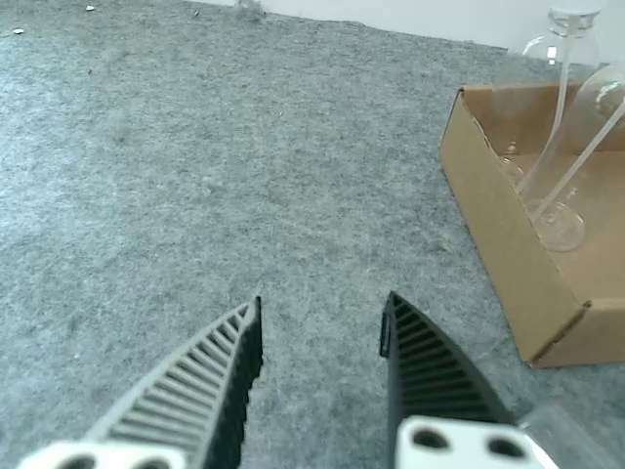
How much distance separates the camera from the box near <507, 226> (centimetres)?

21.9

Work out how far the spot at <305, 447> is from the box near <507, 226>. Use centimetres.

14.0

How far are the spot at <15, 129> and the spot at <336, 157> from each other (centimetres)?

21.9

